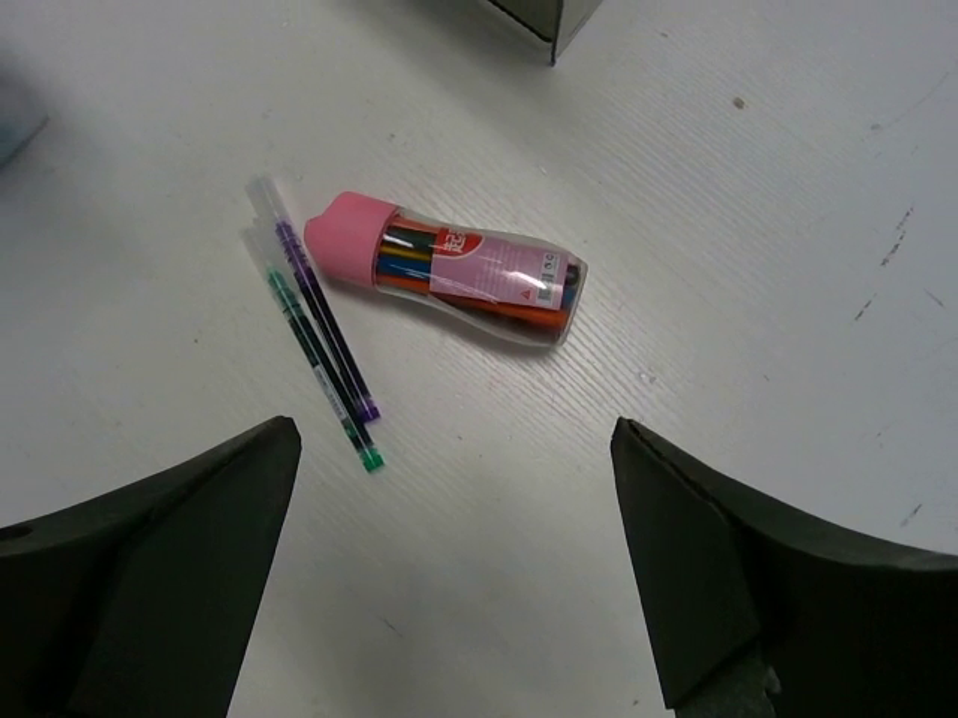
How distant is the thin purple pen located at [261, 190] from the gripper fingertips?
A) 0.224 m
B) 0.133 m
A)

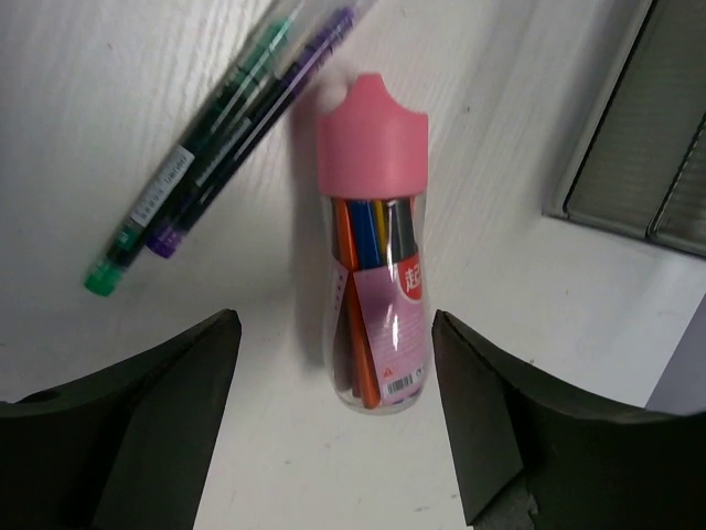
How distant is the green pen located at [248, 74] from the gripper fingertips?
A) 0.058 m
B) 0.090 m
B)

